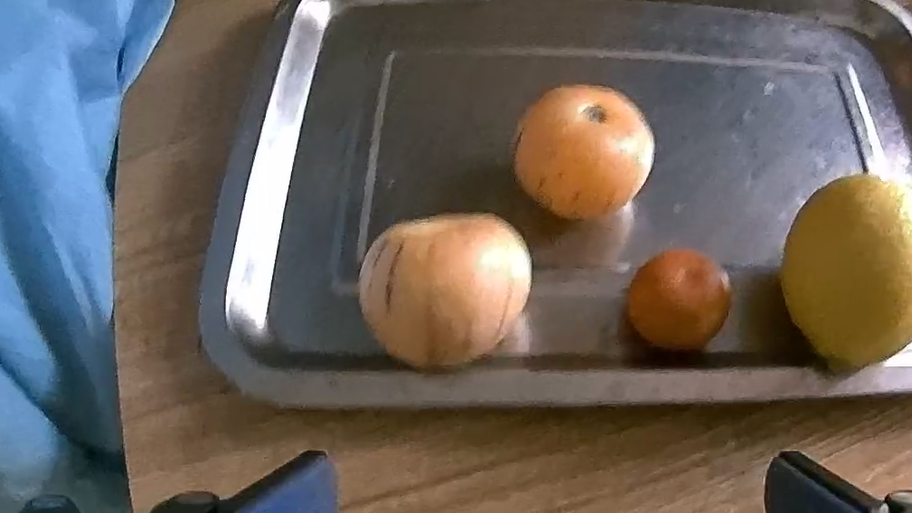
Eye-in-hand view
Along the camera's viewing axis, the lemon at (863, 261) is 7 inches out.
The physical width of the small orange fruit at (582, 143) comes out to 2 inches.
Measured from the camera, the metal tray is 11 inches away.
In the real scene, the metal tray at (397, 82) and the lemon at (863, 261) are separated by 8 inches, point to point.
